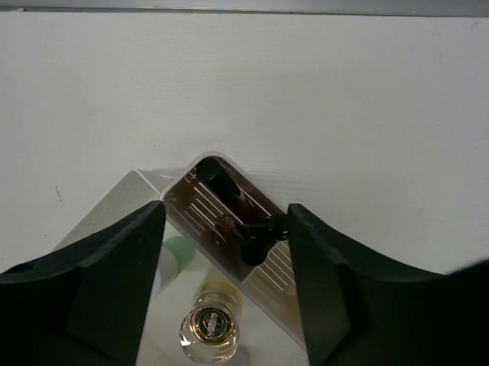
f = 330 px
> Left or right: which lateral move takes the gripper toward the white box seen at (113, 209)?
left
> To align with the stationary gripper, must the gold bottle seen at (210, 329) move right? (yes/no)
yes
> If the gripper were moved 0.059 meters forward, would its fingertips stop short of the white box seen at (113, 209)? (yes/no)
no
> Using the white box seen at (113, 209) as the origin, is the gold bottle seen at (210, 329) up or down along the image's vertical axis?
down
